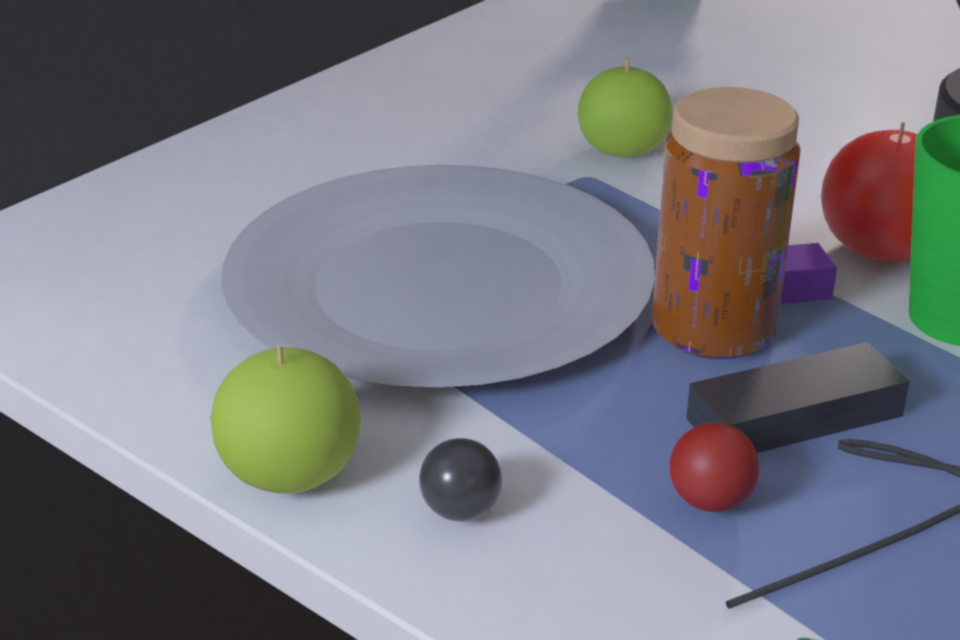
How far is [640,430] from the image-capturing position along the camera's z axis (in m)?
0.761

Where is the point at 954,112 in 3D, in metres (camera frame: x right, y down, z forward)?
(0.332, -0.145, 1.021)

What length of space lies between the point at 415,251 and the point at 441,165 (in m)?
0.093

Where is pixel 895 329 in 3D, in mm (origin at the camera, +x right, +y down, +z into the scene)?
(240, 5, 842)

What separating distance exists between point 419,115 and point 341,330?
0.302 metres

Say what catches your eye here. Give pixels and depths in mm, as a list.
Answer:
- jar (725,221): 762 mm
- block (808,274): 856 mm

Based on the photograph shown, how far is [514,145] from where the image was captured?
1045 mm

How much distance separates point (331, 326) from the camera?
83.4 cm

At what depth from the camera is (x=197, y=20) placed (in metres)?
1.037

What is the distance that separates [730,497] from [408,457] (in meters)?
0.165

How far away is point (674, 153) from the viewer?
767 mm

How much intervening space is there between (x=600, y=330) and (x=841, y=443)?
14.7cm

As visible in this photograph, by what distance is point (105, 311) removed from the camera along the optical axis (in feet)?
2.818

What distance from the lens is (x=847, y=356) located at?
0.778 metres

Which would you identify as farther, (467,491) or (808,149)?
(808,149)

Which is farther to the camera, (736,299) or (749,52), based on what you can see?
(749,52)

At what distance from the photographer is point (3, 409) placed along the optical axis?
0.819 meters

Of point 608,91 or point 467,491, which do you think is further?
point 608,91
